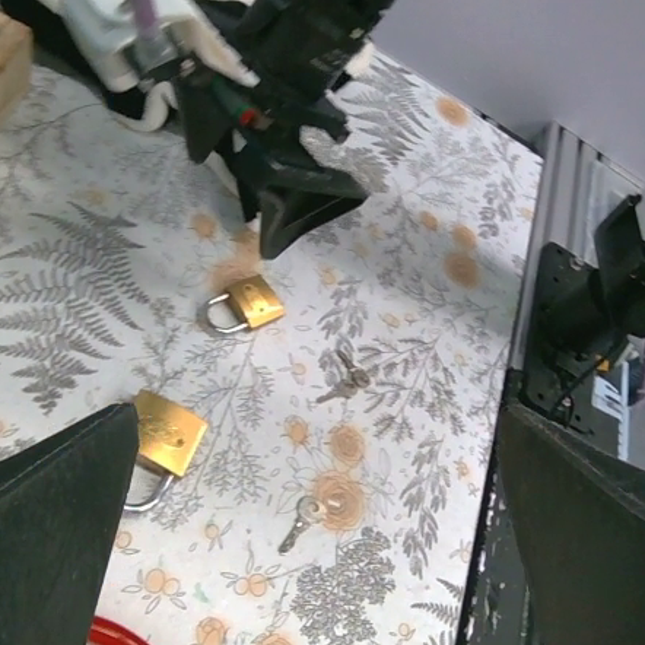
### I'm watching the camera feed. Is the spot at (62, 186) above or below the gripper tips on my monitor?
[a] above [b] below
a

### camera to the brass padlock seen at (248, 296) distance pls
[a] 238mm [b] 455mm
b

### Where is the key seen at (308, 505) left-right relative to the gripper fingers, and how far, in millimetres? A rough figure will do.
Left 10mm

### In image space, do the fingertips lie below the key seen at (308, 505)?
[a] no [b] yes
a

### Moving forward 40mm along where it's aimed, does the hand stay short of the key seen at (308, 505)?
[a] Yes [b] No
a

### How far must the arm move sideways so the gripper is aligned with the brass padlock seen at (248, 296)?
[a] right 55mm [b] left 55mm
b

